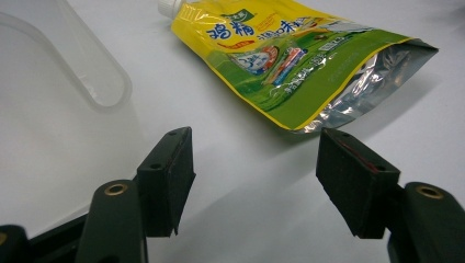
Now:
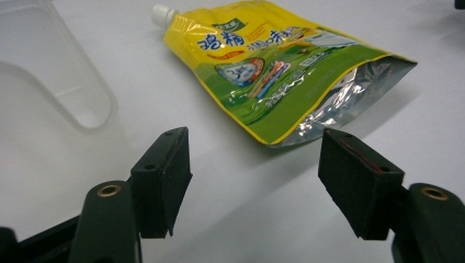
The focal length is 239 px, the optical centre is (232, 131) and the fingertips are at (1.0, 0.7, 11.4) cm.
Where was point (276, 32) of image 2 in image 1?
[287, 22]
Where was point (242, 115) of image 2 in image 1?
[260, 102]
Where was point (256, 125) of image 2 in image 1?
[275, 111]
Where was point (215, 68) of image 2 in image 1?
[227, 56]
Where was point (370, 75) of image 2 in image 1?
[388, 62]
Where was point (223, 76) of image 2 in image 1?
[235, 63]
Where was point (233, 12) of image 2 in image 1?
[240, 3]
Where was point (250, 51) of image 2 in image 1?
[261, 40]
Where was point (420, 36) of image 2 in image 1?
[433, 28]
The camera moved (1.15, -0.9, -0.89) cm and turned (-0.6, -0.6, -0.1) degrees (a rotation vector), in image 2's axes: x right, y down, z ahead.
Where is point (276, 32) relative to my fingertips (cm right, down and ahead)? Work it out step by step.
Same point in image 1: (287, 22)
Lens distortion: small
With the camera's turn undone = (287, 22) rotated by (0.6, 0.6, 0.1) degrees = (290, 19)
Parallax in x = 290 - 276 = 14 px
Pixels from centre = 290 - 232 = 58 px
Depth = (focal length * move right - pixels from centre * move ahead) / parallax = (239 * 1.15 - 58 * (-0.89)) / 14 = (274.85 - (-51.62)) / 14 = 326.47 / 14 = 23.3 cm
Right of the camera = (x - centre x) * depth / focal length = (276 - 232) * 23.3 / 239 = 4.3 cm
Down from the camera = (y - centre y) * depth / focal length = (32 - 131) * 23.3 / 239 = -9.7 cm
Offset = (right, down, depth) - fingertips = (4.3, -9.7, 23.3) - (1.0, 0.7, 11.4) = (3.3, -10.4, 11.9) cm
Would closing now pinch that exact spot? no
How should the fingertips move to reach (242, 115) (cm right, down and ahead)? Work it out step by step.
Same point in image 1: (260, 102)
Lens distortion: small
With the camera's turn undone = (260, 102) rotated by (0.6, 0.6, 0.1) degrees = (263, 99)
Parallax in x = 263 - 242 = 21 px
Pixels from centre = 263 - 232 = 31 px
Depth = (focal length * move right - pixels from centre * move ahead) / parallax = (239 * 1.15 - 31 * (-0.89)) / 21 = (274.85 - (-27.59)) / 21 = 302.44 / 21 = 14.4 cm
Right of the camera = (x - centre x) * depth / focal length = (242 - 232) * 14.4 / 239 = 0.6 cm
Down from the camera = (y - centre y) * depth / focal length = (115 - 131) * 14.4 / 239 = -1.0 cm
Offset = (right, down, depth) - fingertips = (0.6, -1.0, 14.4) - (1.0, 0.7, 11.4) = (-0.4, -1.7, 3.0) cm
Would closing now pinch that exact spot? no
